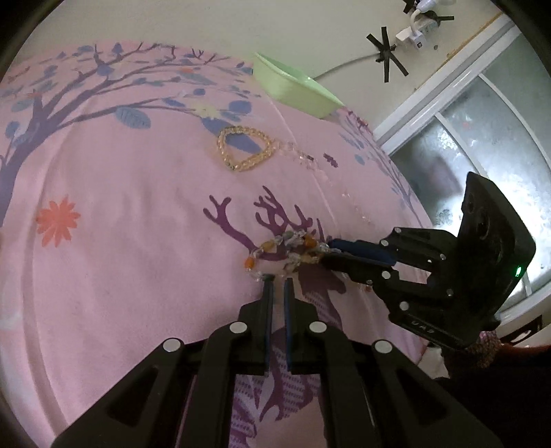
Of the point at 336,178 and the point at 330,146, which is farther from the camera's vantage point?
the point at 330,146

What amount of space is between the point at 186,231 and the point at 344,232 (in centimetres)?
14.8

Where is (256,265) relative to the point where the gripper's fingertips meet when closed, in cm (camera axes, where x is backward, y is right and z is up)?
(-0.2, -1.2, 1.5)

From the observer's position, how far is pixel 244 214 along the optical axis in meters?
0.15

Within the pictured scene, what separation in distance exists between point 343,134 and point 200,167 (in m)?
0.37

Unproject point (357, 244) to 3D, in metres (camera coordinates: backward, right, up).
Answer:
(-0.164, 0.067, -0.008)

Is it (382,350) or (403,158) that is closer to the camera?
(382,350)

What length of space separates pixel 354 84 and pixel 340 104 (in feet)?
0.81

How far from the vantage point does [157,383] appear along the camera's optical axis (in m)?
0.05

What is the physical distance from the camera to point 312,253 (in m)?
0.16

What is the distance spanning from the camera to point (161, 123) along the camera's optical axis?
0.15 meters

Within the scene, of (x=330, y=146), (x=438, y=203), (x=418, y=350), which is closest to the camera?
(x=418, y=350)

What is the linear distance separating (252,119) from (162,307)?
0.22 m

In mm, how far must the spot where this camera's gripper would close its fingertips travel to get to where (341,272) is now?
71

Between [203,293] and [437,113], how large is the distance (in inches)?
32.96

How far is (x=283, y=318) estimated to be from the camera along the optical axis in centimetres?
12.4

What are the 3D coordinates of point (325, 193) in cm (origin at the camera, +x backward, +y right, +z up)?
(-22.0, 5.3, 4.4)

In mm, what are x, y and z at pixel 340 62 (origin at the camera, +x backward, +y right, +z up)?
(-390, 165, 441)

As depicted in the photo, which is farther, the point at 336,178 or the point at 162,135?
the point at 336,178

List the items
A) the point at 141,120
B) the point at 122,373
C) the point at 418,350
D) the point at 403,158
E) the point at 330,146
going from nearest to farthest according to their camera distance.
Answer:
the point at 122,373
the point at 141,120
the point at 418,350
the point at 330,146
the point at 403,158

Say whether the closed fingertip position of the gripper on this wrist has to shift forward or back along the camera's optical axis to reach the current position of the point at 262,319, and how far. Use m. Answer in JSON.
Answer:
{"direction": "back", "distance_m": 0.044}

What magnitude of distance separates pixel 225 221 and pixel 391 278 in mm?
125

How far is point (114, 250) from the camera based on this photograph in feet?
0.29

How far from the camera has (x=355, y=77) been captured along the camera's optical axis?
0.44m

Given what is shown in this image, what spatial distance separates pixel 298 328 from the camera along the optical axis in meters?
0.08

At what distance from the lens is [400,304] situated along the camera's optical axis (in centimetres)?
12.2

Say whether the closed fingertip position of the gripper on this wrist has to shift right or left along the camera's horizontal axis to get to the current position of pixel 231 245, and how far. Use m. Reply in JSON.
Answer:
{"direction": "left", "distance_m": 0.027}
